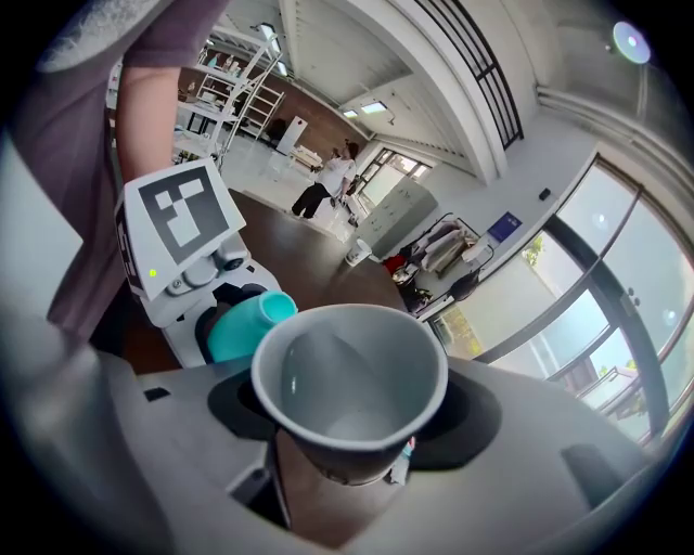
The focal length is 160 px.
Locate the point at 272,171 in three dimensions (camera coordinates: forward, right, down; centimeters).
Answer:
(357.4, -194.8, -252.3)

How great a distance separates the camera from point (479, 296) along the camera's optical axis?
2.042 m

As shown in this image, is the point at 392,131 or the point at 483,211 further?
the point at 392,131

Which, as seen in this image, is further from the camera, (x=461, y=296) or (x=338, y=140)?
(x=338, y=140)

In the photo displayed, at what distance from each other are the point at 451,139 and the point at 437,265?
2.513 m

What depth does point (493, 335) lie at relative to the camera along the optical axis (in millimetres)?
1715

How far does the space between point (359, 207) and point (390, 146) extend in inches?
102.99

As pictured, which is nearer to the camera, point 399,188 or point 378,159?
point 399,188

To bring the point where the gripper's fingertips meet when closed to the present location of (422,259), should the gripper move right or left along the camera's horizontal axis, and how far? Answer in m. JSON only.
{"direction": "right", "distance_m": 1.072}

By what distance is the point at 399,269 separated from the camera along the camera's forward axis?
99.97 inches

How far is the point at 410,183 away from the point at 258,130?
5.718 m

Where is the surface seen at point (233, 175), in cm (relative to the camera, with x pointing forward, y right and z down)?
(246.6, -219.7, -182.3)

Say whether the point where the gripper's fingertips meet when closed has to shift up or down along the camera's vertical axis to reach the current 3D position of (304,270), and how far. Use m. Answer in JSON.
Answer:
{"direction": "up", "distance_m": 0.054}

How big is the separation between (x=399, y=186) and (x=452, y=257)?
1972 millimetres

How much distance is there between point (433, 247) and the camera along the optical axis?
6.890 ft

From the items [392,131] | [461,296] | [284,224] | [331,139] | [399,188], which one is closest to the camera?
[284,224]

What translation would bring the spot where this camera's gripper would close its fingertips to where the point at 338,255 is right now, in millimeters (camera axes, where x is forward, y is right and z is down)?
(506, -32, -112)

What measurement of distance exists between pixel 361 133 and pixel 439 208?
5.182 meters

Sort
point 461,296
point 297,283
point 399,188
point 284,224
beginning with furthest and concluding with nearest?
point 399,188
point 461,296
point 284,224
point 297,283

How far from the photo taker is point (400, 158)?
4557 millimetres

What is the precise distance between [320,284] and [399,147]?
595.8cm

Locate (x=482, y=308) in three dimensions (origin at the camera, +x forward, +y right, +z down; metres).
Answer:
(1.969, 1.934, 0.550)

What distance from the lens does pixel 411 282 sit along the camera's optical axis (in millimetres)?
2523

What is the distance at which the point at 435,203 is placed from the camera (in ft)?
8.910

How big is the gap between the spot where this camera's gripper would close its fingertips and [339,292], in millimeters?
367

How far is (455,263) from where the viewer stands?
7.090 ft

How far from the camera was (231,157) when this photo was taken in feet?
9.185
